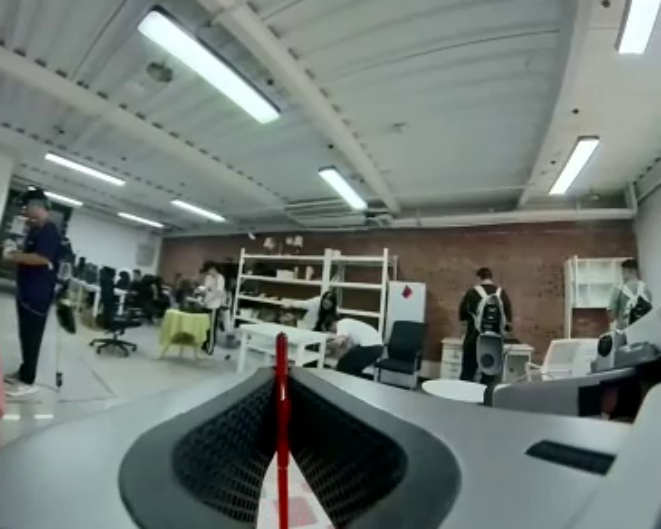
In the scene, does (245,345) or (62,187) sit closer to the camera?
(245,345)

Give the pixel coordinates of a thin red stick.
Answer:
(283, 493)

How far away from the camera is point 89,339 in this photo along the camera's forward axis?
3018mm

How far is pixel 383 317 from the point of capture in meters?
4.085

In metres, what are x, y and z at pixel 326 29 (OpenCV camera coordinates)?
(0.037, -1.563, 1.467)

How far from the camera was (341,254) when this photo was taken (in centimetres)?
507.4

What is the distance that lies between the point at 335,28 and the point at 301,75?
0.477m

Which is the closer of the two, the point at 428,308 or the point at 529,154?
the point at 529,154

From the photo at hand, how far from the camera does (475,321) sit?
3117 millimetres

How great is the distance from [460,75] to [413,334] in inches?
118.54

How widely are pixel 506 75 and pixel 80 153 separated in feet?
18.018

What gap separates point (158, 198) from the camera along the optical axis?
440.1cm

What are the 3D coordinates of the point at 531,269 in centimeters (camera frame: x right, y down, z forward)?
(292.6, 12.5, 369.1)

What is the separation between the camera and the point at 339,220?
4.878m

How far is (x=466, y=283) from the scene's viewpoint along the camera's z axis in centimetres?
409.9

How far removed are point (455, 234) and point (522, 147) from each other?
181.8 centimetres

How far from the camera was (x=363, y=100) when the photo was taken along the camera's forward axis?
220.9 centimetres

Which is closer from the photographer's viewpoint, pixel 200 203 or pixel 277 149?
pixel 277 149
